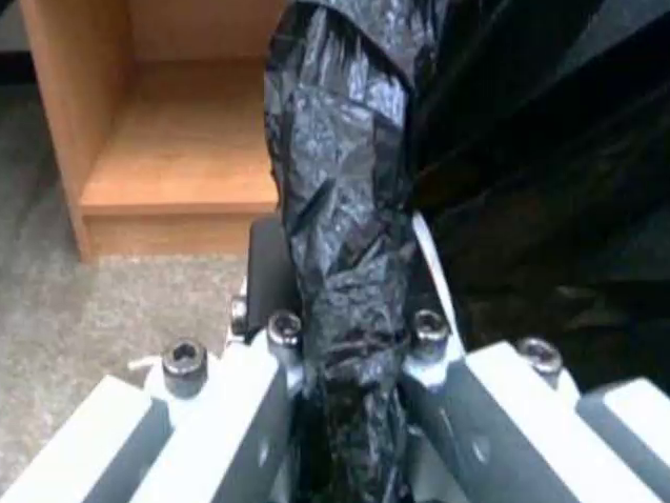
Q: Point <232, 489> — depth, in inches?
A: Around 3.2in.
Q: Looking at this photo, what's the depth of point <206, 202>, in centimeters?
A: About 60.1cm from the camera.
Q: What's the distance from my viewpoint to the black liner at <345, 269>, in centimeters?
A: Maybe 10.3cm.
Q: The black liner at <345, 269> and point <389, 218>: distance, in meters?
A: That's roughly 0.013m.
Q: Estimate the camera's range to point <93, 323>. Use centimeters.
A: It's roughly 56.4cm from the lens.
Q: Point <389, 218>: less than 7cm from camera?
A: No
